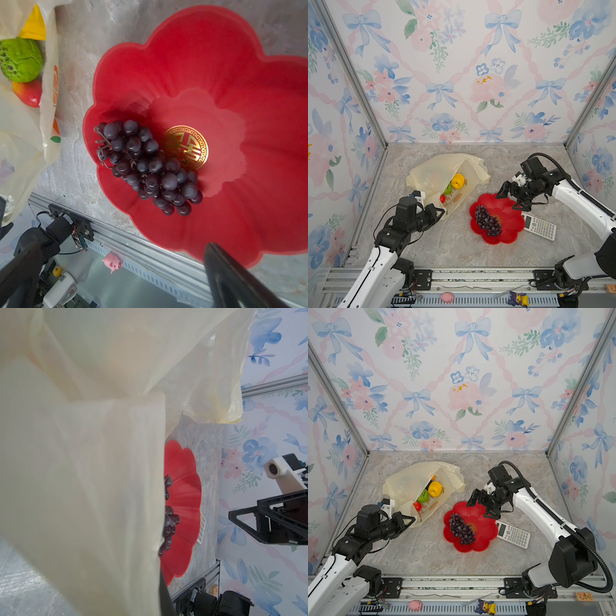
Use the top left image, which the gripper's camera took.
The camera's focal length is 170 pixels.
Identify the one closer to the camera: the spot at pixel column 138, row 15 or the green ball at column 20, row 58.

the spot at pixel column 138, row 15

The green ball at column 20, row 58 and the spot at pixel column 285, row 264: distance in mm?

444 millimeters

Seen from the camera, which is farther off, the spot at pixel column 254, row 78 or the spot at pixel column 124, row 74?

the spot at pixel column 124, row 74

